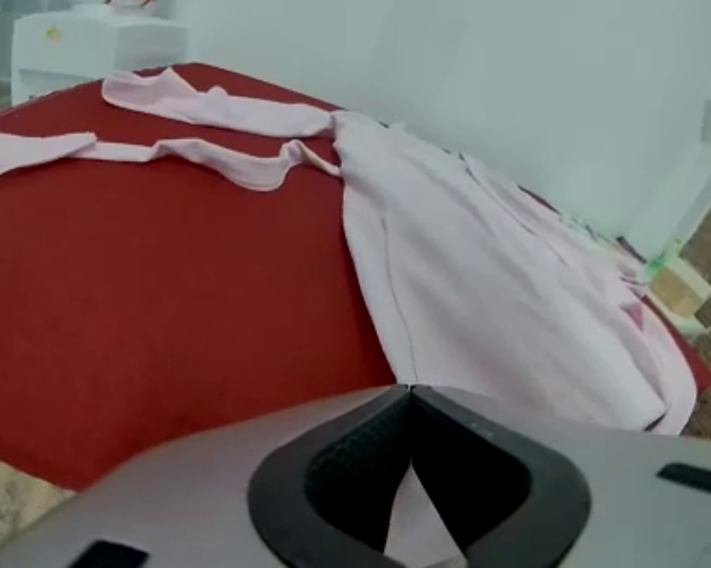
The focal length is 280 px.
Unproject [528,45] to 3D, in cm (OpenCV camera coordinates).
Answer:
(46.2, -66.8, 52.3)

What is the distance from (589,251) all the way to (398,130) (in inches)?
18.42

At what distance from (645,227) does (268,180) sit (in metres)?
1.661

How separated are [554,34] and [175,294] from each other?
1024mm

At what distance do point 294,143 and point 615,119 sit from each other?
3.794 ft

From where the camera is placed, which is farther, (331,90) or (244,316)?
(331,90)

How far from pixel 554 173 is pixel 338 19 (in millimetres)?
859

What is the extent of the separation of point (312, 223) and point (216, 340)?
117 millimetres

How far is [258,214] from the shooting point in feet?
0.645

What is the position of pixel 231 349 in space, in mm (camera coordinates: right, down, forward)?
(-54, 29, 120)

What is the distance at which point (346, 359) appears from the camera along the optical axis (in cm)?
13.6

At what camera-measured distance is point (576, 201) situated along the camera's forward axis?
88.0cm

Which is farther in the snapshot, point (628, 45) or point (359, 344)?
point (628, 45)

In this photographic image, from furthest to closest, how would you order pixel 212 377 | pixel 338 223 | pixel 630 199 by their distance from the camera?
pixel 630 199 → pixel 338 223 → pixel 212 377

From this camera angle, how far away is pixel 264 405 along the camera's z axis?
108 mm

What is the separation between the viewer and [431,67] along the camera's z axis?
589 millimetres

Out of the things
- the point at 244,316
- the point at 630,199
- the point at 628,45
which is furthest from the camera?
the point at 630,199

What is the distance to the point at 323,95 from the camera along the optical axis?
0.636m

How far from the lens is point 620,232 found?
101.1 cm

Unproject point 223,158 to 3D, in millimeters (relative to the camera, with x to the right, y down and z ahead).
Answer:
(-106, -95, 201)

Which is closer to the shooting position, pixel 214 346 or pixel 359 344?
pixel 214 346

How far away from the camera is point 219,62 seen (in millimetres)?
556

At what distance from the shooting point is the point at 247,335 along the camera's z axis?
0.421 feet
